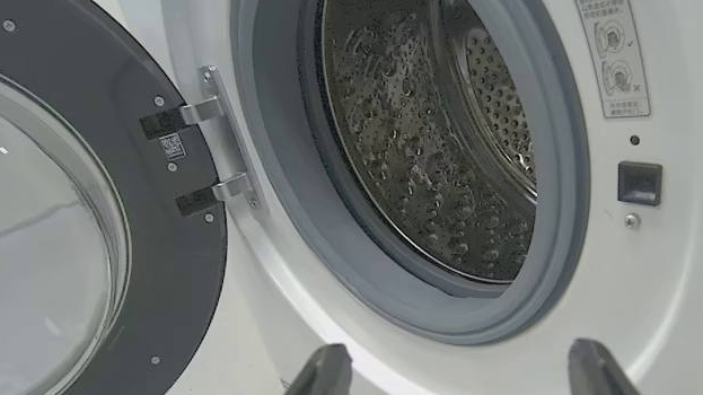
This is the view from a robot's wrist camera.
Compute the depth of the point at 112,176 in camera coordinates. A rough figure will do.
I'd say 527 mm.

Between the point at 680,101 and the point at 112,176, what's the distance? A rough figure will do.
About 453 mm, straight-line.

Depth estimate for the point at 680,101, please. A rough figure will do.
About 246 mm from the camera.

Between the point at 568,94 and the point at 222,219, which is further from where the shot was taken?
The point at 222,219 is farther.

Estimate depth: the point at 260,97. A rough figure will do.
I'd estimate 530 mm.

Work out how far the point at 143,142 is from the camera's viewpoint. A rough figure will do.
Estimated at 536 mm.

